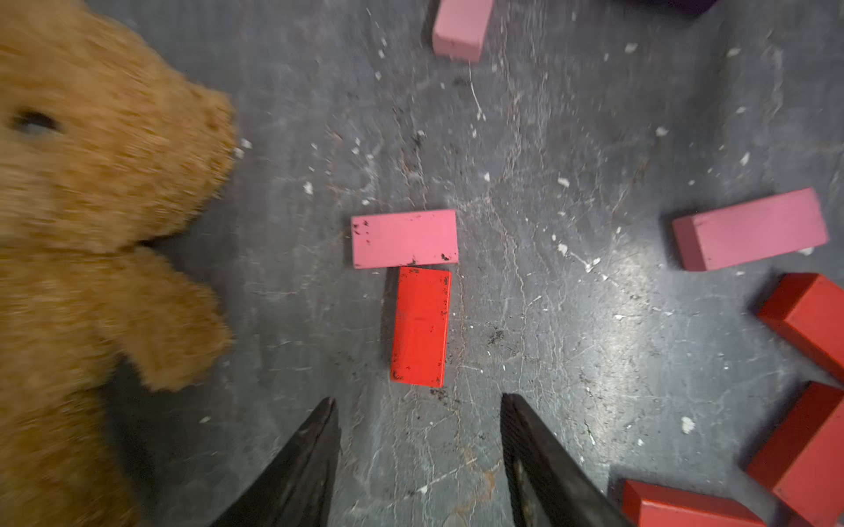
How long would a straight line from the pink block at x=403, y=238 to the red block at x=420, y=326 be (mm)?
46 mm
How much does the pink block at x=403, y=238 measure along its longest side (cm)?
5.9 cm
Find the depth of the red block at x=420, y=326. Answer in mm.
162 mm
